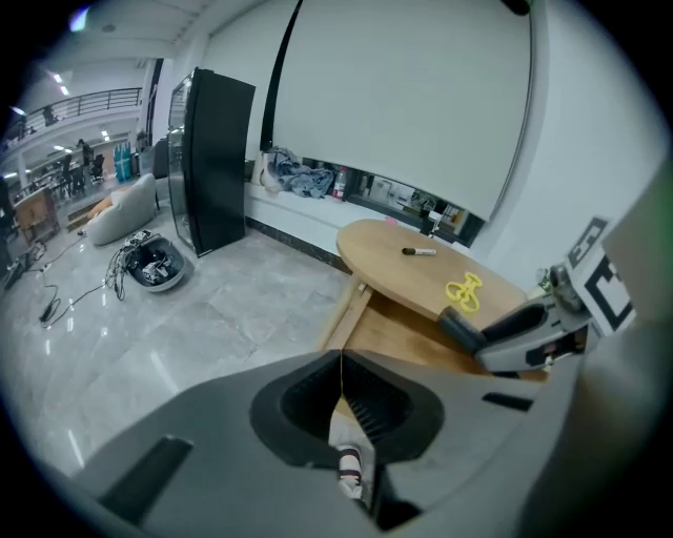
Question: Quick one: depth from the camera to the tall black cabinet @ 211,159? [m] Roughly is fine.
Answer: The depth is 0.62 m.

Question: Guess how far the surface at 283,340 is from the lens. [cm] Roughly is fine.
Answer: It's roughly 57 cm from the lens.

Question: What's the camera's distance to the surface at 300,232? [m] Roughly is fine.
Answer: 1.06 m from the camera.

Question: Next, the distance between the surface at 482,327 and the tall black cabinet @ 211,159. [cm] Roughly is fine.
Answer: About 125 cm.

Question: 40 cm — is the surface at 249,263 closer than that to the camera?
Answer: No.

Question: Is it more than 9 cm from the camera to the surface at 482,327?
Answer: Yes.

